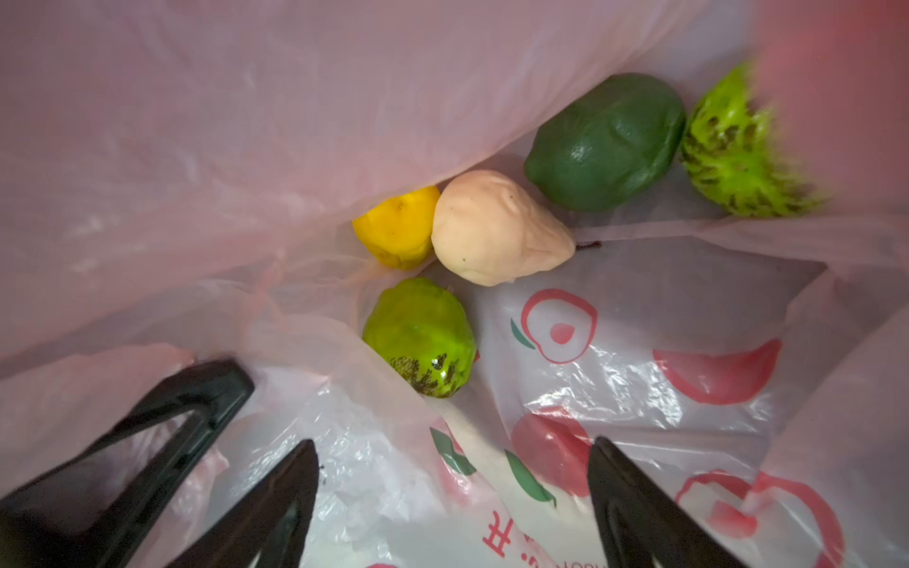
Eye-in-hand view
- Taking the bumpy green fruit located at column 418, row 330 as the fixed target, in which direction, right or left, must the bag located at column 708, row 341 travel within the frame?
- left
- What should the robot do to move the dark green fruit located at column 604, row 148 to where the bag located at column 708, row 341 is? Give the distances along the camera's left/right, up/down and forward/back.
- right: 2.8in; down: 3.8in; forward: 0.9in
- Hey, if I nudge the gripper 2in forward, are the fingertips going to end up short of the bumpy green fruit located at column 418, row 330?
- yes
- For reaching the bumpy green fruit located at column 418, row 330, does the dark green fruit located at column 604, row 148 go up or down in the picture?
- down
